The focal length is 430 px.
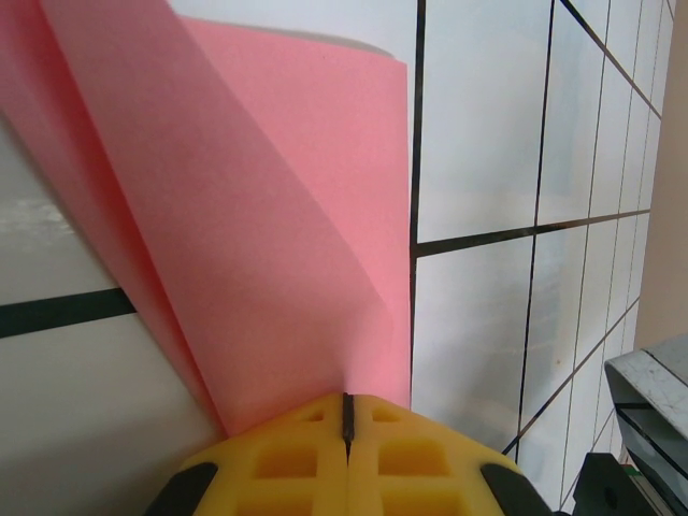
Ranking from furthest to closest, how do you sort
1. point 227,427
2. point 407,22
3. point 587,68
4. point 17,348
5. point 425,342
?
point 587,68 → point 425,342 → point 407,22 → point 227,427 → point 17,348

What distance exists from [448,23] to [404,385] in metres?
0.101

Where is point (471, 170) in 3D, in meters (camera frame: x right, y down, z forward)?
(0.041, -0.029, 0.136)

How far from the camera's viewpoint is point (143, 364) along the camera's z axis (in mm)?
63

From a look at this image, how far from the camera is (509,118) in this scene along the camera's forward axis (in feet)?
0.504

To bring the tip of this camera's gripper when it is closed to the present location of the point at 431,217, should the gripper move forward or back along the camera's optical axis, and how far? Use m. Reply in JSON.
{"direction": "forward", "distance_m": 0.027}

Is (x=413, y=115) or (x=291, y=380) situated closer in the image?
(x=291, y=380)

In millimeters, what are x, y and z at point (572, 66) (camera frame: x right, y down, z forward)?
(111, -94, 204)

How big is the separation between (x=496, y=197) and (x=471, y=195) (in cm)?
2.0

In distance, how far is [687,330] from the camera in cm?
51.8

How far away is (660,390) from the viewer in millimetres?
103

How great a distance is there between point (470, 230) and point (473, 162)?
22 mm

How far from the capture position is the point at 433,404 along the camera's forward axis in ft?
0.442

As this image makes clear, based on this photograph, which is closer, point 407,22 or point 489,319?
point 407,22

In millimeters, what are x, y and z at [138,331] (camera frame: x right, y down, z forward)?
(-30, 10, 62)

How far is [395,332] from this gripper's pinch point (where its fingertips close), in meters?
0.027

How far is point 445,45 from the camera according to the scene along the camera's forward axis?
116 mm

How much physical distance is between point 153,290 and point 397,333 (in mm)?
68

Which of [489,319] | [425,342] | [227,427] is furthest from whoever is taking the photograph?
[489,319]

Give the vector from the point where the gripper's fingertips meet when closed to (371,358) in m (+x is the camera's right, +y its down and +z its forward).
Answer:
(0.006, -0.010, 0.012)

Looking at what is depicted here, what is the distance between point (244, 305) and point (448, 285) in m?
0.077

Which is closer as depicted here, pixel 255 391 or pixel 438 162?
pixel 255 391

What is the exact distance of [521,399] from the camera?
203mm

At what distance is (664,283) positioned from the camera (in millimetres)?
521

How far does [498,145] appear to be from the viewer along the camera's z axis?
14.9 centimetres

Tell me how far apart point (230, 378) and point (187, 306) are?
0.054ft

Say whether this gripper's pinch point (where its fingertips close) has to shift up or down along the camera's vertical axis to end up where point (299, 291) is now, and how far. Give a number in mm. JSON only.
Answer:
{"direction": "up", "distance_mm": 28}
